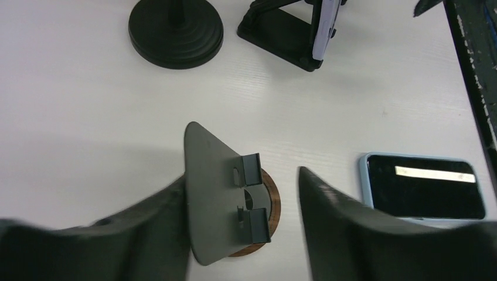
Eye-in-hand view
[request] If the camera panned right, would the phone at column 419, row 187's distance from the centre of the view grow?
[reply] no
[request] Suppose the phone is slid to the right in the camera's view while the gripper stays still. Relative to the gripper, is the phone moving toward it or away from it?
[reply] away from it
